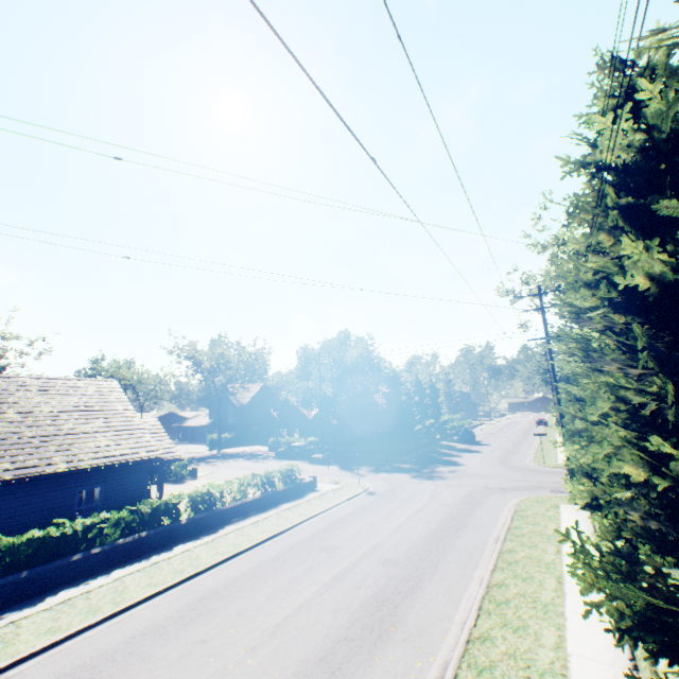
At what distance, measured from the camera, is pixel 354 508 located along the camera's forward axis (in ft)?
61.3

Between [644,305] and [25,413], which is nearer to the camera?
[644,305]

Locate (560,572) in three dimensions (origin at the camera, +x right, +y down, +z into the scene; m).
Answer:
(6.90, 7.26, 10.59)

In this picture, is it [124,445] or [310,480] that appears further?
[310,480]

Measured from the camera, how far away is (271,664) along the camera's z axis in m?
7.46

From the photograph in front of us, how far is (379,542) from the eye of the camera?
13.8 meters

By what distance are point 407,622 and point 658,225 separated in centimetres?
1029

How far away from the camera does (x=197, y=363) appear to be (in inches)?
2156

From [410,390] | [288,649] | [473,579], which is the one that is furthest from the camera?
[410,390]

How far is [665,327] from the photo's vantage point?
5336 millimetres

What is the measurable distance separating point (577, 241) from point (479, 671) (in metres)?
11.7

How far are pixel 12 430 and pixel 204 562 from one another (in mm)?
10181

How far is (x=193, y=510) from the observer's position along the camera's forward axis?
16266mm

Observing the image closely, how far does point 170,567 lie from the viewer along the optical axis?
40.4 ft

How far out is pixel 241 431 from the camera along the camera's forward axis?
196ft

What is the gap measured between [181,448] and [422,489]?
4950 cm

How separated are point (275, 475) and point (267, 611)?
12.2 m

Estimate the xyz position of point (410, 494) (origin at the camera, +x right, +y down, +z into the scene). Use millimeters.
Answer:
(4345, 9571, 20906)

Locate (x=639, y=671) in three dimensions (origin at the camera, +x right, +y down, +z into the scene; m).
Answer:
(5.90, 6.53, 6.68)

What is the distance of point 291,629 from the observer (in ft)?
28.3

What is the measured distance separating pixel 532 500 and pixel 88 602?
19.6 m

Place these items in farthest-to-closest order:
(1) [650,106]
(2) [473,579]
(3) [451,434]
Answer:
(3) [451,434], (2) [473,579], (1) [650,106]

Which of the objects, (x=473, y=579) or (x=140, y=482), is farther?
(x=140, y=482)
